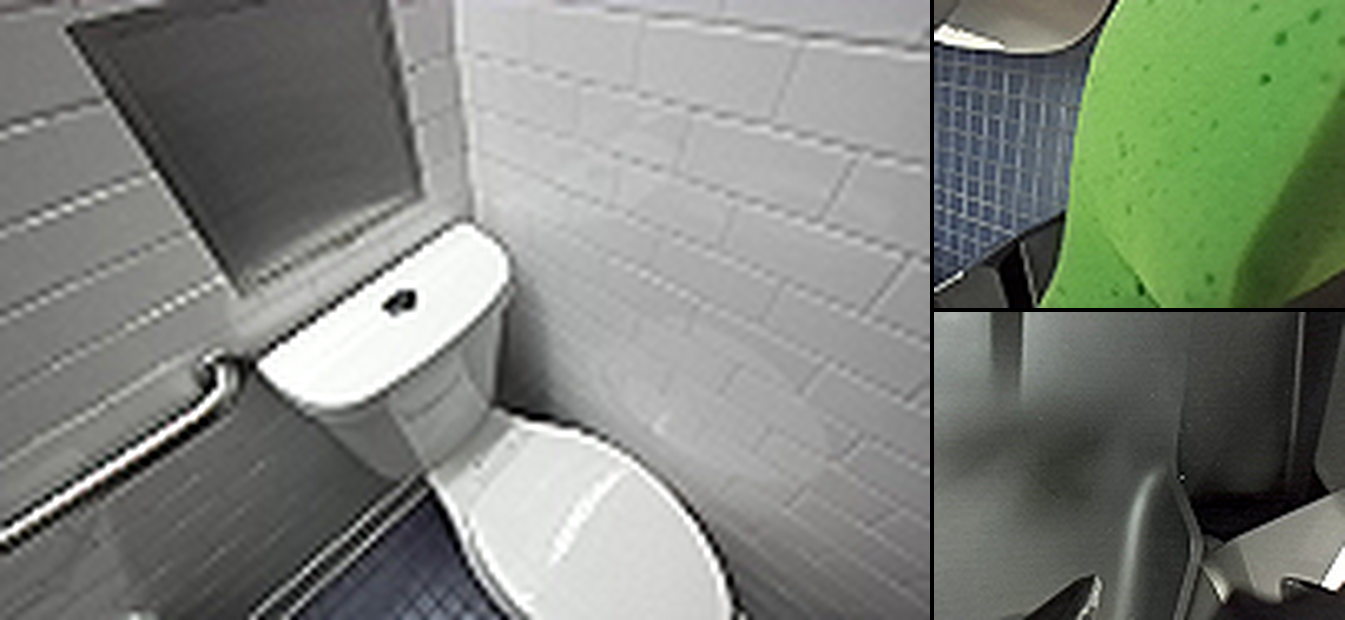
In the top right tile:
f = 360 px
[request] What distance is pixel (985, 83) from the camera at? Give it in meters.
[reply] about 0.798 m
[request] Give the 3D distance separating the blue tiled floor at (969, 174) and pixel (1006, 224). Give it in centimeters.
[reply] about 15.4 cm
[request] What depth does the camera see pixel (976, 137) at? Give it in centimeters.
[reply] about 82.8 cm
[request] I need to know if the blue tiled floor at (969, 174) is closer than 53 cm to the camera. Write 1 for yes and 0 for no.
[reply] 0
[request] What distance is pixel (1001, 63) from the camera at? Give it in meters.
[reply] about 0.771 m
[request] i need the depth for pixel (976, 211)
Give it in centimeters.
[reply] about 85.6 cm
